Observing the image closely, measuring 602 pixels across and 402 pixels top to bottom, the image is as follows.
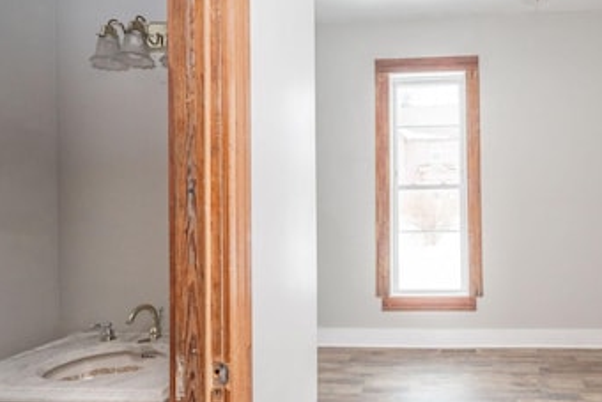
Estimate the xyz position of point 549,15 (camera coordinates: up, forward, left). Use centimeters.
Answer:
(153, 363, -204)

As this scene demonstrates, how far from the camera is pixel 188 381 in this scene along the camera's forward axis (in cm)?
122

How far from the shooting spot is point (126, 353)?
6.35 ft

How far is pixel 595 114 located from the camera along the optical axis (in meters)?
3.50

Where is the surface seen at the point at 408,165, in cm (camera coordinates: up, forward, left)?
(31, 411, -96)

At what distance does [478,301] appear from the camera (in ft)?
12.3

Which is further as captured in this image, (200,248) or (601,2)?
(601,2)

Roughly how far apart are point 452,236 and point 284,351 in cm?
275

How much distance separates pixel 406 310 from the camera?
395 centimetres

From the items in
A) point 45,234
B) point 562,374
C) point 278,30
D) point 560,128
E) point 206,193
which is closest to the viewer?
point 206,193

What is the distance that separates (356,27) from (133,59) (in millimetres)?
2597

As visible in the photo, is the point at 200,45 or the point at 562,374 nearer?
the point at 200,45

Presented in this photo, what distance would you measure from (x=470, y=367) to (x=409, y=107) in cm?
222

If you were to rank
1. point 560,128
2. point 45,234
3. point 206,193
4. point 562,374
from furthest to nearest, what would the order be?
point 560,128 > point 562,374 > point 45,234 > point 206,193

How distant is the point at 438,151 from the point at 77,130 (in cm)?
278

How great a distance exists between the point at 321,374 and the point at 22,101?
240 centimetres

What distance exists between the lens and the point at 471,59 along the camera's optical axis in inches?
150

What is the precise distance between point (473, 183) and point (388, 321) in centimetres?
138

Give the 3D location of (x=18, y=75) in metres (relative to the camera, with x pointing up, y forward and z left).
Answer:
(0.45, 2.05, 0.99)

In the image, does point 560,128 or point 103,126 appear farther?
point 560,128

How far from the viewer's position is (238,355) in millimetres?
1235

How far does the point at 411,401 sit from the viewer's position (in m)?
2.81

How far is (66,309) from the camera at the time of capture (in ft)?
7.06
